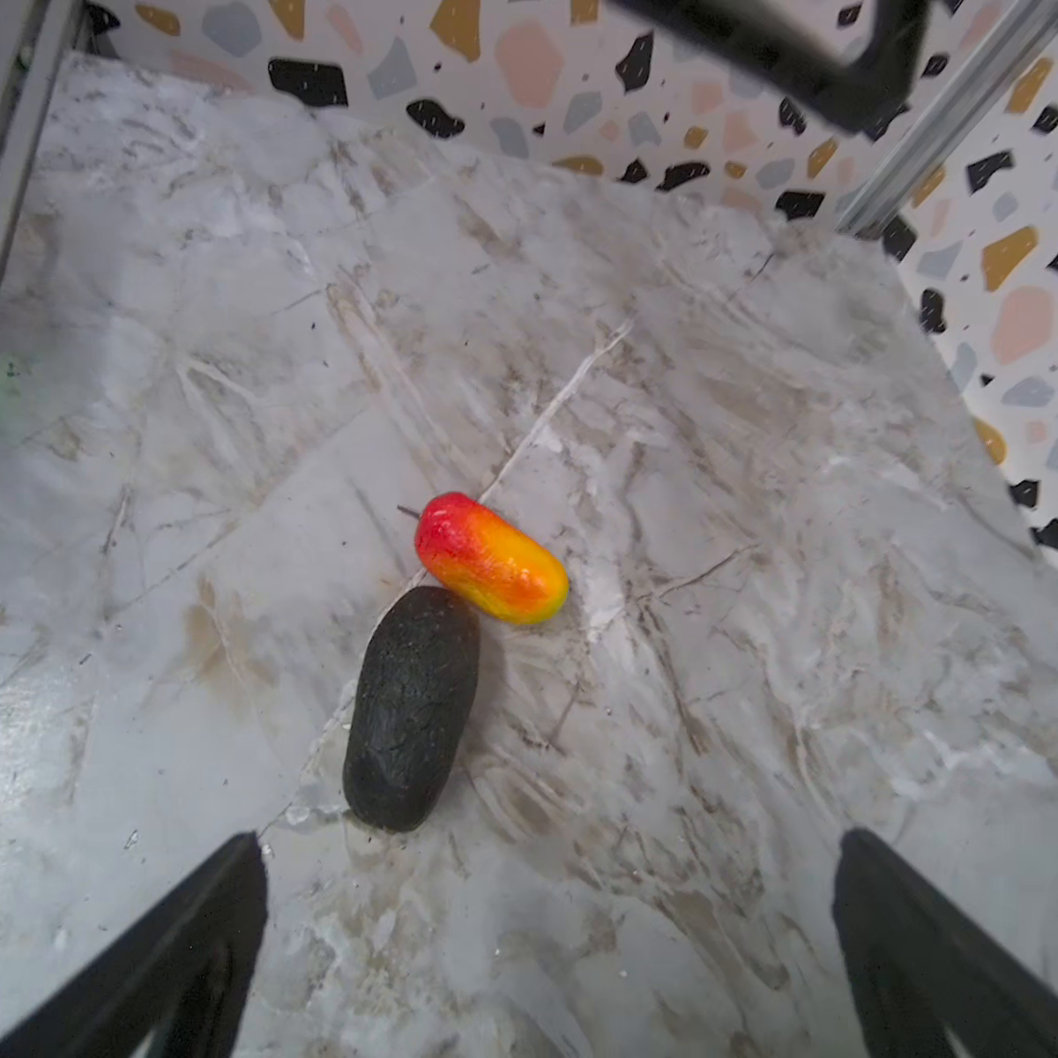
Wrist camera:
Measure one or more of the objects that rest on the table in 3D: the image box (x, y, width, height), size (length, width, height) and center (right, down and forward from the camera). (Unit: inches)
1. dark green avocado: [343, 586, 137, 245]; [3.2, 1.7, 1.8]; [-2.0, 2.8, 9.9] in

